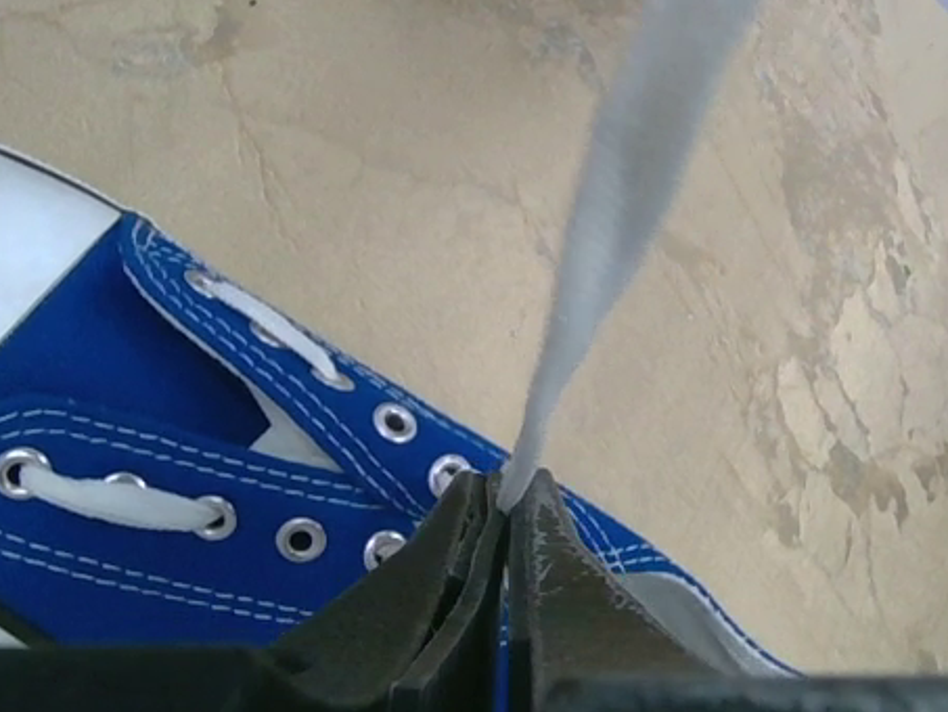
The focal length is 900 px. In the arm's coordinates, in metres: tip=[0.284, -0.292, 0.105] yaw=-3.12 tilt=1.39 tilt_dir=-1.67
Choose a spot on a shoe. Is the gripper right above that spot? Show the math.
Shoe: pixel (63, 451)
Spot straight below the gripper: (318, 609)
Offset right in the image ≈ -0.065 m
Offset up in the image ≈ 0.011 m
Image right, in the arm's axes = (cos(yaw), sin(yaw)) = (cos(-3.12), sin(-3.12)) = (-1.000, -0.022)
Image up, in the arm's axes = (-sin(yaw), cos(yaw)) = (0.022, -1.000)
Move = offset right * image right + offset up * image up = -0.065 * (-1.000, -0.022) + 0.011 * (0.022, -1.000) = (0.065, -0.010) m
Goal = tip + move = (0.284, -0.292) + (0.065, -0.010) = (0.349, -0.302) m
Length of the move = sqrt(0.065^2 + (-0.010)^2) = 0.066 m
Lined up (within 0.02 m)? 0.066 >= 0.02, so no
